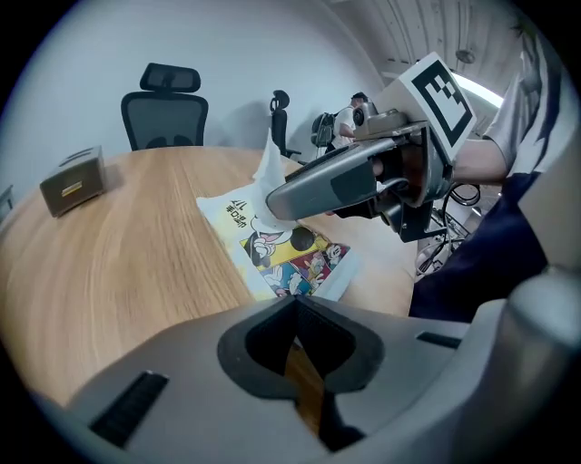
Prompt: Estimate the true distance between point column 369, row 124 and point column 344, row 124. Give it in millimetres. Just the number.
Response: 1612

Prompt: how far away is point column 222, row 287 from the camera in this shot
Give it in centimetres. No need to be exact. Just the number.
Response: 10

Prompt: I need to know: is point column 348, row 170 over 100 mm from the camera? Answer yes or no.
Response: No

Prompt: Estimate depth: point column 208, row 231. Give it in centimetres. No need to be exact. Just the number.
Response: 14

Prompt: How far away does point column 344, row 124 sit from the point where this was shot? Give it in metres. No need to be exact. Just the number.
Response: 1.20

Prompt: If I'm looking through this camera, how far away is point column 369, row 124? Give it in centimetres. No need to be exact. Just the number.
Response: 8

